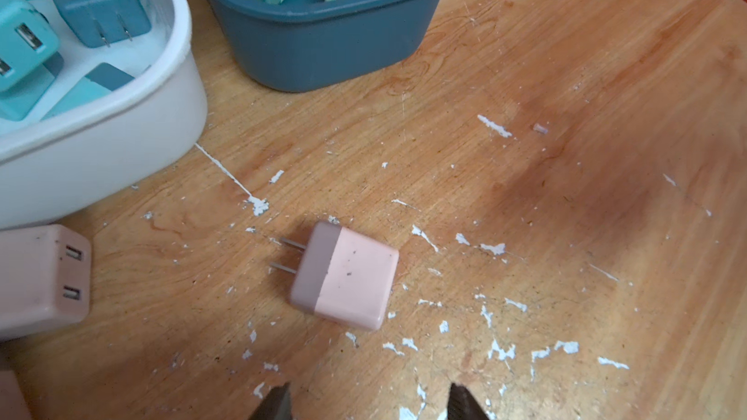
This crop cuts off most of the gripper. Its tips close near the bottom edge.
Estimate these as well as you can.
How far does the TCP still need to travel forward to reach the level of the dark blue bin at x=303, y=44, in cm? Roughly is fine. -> 13
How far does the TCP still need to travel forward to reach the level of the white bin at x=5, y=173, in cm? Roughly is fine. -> 5
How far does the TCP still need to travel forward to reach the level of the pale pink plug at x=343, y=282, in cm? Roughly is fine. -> 6
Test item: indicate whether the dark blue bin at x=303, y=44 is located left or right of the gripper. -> left
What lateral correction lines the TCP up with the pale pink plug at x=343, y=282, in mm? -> 10 to the left
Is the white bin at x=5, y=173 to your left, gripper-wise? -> yes
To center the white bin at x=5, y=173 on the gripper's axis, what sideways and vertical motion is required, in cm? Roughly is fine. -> 13 to the left, 5 up
